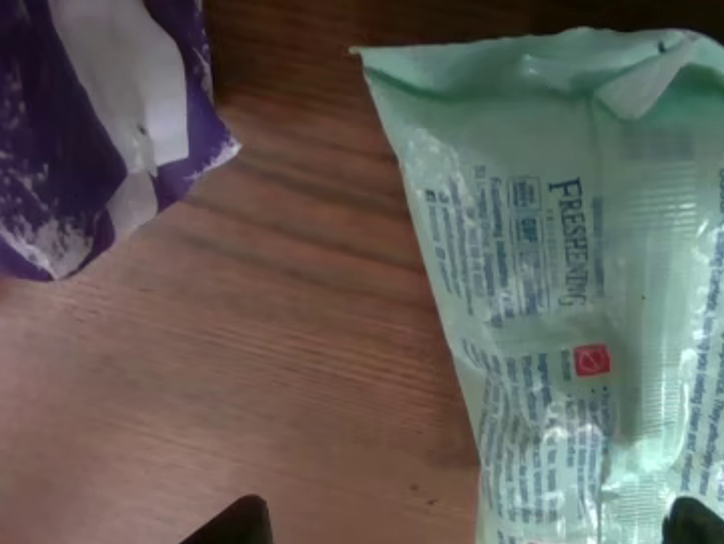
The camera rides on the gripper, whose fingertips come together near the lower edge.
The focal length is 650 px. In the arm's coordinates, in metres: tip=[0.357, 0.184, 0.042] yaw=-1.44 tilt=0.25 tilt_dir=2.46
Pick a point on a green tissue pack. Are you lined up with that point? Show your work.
Green tissue pack: pixel (690, 205)
Where the gripper would land: (483, 426)
Offset right in the image: about 0.027 m
Offset up in the image: about 0.043 m
Image right, in the arm's axes = (cos(yaw), sin(yaw)) = (cos(-1.44), sin(-1.44)) = (0.130, -0.991)
Image up, in the arm's axes = (-sin(yaw), cos(yaw)) = (0.991, 0.130)
Move = offset right * image right + offset up * image up = 0.027 * (0.130, -0.991) + 0.043 * (0.991, 0.130) = (0.046, -0.021) m
New position = tip + move = (0.357, 0.184) + (0.046, -0.021) = (0.403, 0.163) m
Length of the move = sqrt(0.046^2 + (-0.021)^2) = 0.051 m
Lined up (within 0.02 m)? 0.051 >= 0.02, so no
